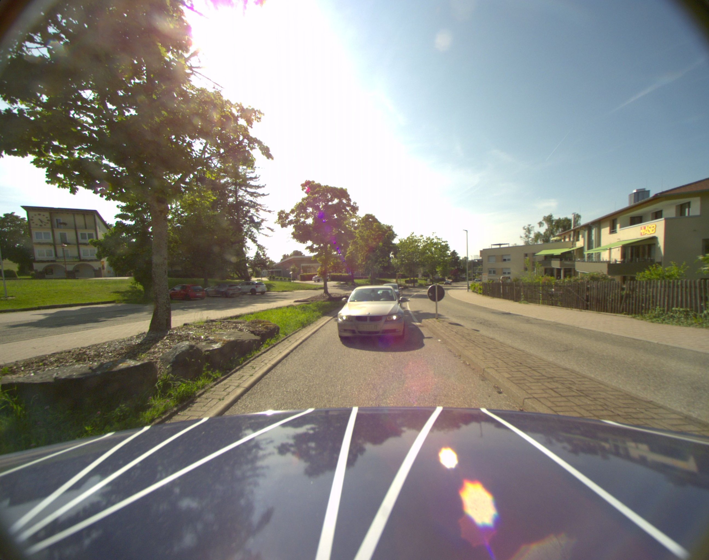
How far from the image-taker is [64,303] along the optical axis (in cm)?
1845

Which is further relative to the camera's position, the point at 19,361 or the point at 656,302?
the point at 656,302

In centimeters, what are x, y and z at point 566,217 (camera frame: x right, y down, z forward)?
(5070, -1561, 5983)

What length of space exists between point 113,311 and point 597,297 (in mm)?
26712

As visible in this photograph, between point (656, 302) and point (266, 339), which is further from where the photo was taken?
point (656, 302)

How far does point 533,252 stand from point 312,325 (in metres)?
55.0

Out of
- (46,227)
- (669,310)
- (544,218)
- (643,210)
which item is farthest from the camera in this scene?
(544,218)

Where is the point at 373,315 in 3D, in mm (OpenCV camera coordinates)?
(492, 917, 6905)

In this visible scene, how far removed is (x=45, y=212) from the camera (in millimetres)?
42738

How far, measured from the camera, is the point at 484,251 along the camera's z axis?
2338 inches

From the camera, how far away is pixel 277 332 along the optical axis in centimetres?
732

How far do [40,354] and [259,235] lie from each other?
38144 millimetres

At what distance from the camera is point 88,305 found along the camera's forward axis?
61.0 ft

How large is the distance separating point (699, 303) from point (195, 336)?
42.4 ft

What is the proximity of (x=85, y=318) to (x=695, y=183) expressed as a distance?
42939 millimetres

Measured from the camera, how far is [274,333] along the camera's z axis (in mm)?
6493

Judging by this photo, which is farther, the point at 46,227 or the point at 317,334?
the point at 46,227

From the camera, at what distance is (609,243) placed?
28.8m

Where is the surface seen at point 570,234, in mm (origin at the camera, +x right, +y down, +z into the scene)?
(38994, -8750, 45223)

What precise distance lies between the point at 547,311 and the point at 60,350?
57.6 ft

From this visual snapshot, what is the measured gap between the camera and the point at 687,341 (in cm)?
582

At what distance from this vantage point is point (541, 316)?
10292mm

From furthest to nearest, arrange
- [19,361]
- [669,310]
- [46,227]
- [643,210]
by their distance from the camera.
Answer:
[46,227] → [643,210] → [669,310] → [19,361]
